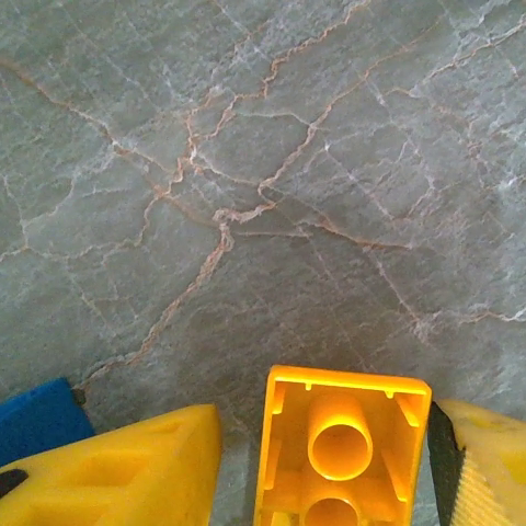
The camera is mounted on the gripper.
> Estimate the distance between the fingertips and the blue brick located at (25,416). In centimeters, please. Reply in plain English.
Straight-line range from the fingertips to the blue brick located at (25,416): 6.2 centimetres.
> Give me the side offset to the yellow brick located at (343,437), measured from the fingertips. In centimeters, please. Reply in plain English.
Measured left/right from the fingertips, the yellow brick located at (343,437) sits 0.4 centimetres to the right.
